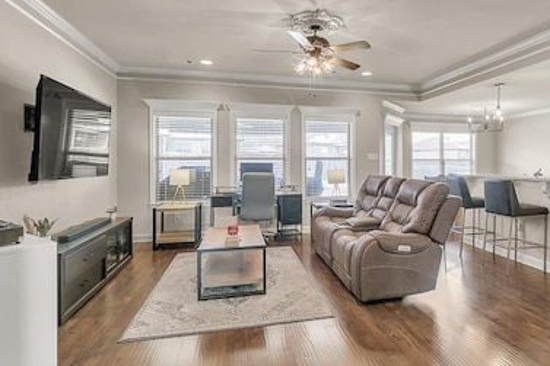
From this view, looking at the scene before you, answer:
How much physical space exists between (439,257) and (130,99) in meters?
5.00

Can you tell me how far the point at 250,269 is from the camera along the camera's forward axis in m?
3.81

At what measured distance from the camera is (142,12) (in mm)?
3470

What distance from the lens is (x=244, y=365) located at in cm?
232

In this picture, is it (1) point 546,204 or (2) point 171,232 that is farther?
(2) point 171,232

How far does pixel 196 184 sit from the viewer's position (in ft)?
19.5

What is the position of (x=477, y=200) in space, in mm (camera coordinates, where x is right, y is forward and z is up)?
(2870, 4412, -240)

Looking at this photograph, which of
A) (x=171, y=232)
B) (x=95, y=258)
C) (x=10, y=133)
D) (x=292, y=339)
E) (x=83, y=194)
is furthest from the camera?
(x=171, y=232)

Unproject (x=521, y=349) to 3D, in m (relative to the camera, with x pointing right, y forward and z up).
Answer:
(1.70, 2.18, -1.13)

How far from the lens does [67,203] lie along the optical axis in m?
4.11

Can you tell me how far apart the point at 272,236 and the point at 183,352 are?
3.35 metres

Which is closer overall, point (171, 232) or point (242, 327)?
point (242, 327)

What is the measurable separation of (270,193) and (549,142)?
687 centimetres

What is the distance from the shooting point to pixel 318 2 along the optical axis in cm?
294

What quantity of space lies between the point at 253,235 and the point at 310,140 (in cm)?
284

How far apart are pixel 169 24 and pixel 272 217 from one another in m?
2.79

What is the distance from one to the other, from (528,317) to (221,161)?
467 cm

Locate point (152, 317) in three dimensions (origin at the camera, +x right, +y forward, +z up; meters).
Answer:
(-0.95, 3.08, -1.07)

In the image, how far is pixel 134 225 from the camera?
19.1ft

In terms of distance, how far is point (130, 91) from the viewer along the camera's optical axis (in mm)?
5629

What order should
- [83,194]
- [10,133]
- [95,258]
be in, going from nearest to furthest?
[10,133] → [95,258] → [83,194]

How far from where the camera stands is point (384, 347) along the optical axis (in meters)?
2.36
